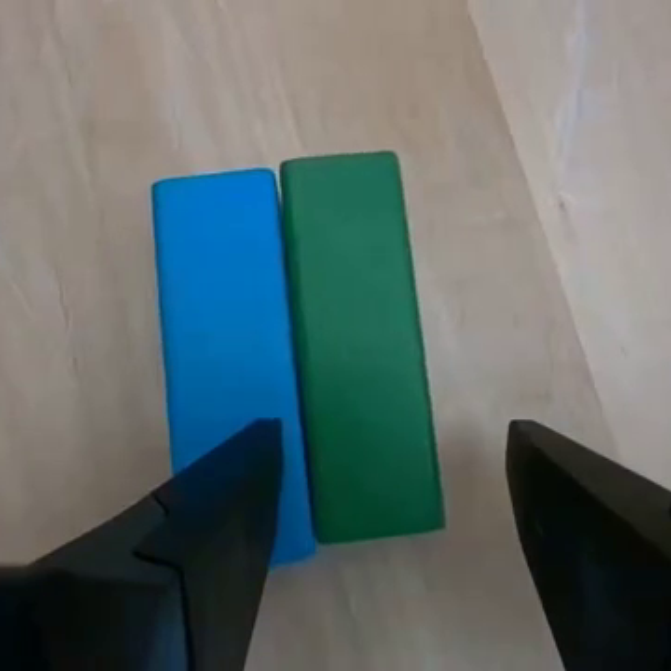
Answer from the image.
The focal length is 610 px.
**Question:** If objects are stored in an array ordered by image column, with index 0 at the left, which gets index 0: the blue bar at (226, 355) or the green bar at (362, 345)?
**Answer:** The blue bar

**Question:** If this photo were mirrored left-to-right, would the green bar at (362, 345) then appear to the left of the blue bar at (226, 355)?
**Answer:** Yes

